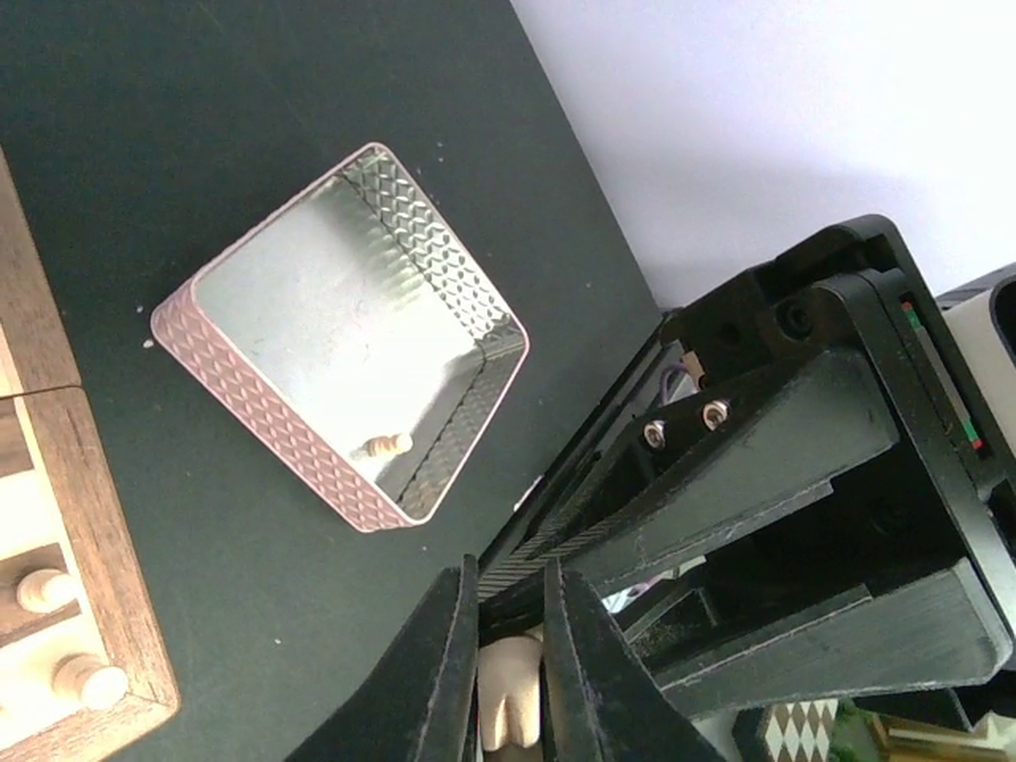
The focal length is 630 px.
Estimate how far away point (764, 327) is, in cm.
12.4
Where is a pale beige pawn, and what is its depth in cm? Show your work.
Location: (48, 591)
Edges: (43, 570), (53, 612)
Size in the image = √((53 - 43)² + (612 - 570)²) = 43 px
Real size ≈ 1.6 cm
Depth = focal length · real size / size in the image = 630 · 1.6 / 43 = 23.4 cm
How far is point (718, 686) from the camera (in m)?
0.097
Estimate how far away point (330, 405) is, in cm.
36.6
